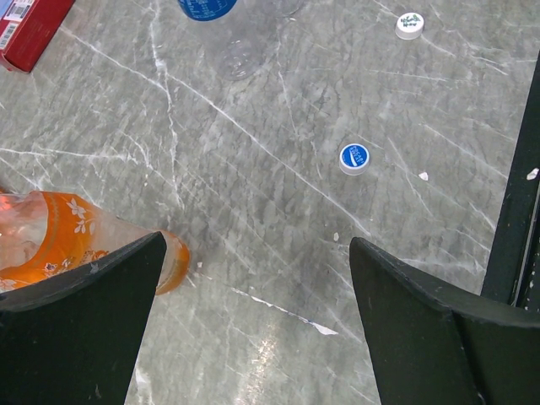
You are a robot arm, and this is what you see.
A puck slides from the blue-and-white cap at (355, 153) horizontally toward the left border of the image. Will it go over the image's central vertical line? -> yes
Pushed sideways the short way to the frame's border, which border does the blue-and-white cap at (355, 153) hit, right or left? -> right
